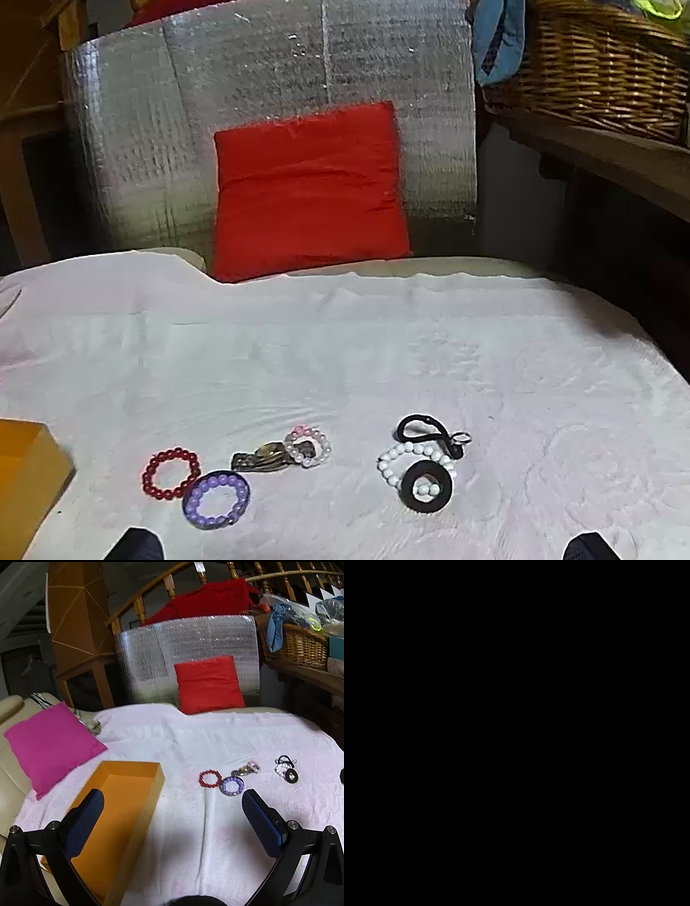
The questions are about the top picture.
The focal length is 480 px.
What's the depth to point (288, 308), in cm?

70.6 cm

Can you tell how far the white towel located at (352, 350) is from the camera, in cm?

57.7 cm

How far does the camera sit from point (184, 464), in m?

0.412 m

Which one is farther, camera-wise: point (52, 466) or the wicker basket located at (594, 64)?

the wicker basket located at (594, 64)

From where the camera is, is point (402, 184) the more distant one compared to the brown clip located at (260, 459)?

yes

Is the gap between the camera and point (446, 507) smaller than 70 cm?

yes

